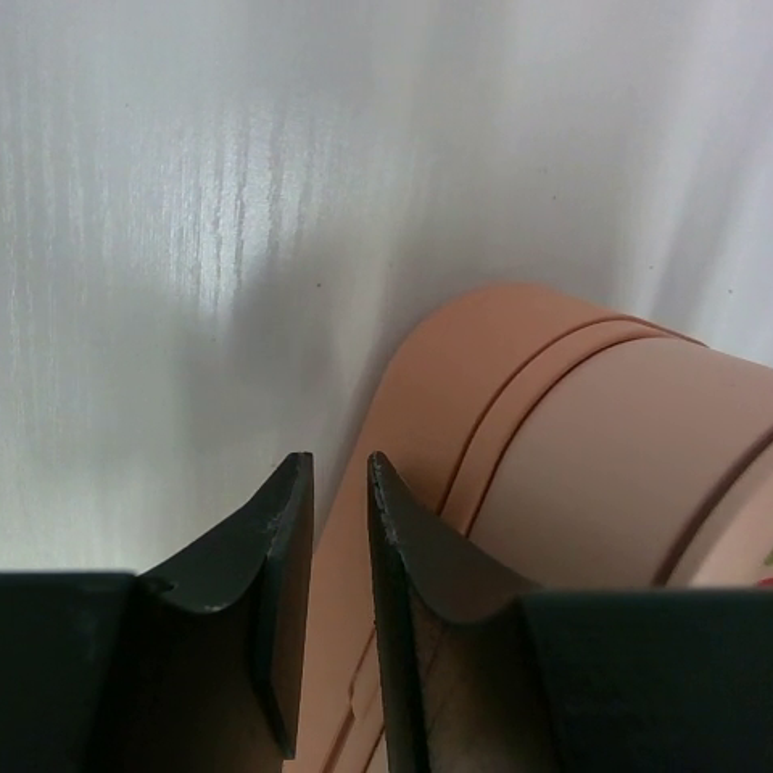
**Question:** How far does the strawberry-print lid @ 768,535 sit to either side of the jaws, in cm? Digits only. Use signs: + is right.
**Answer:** 6.7

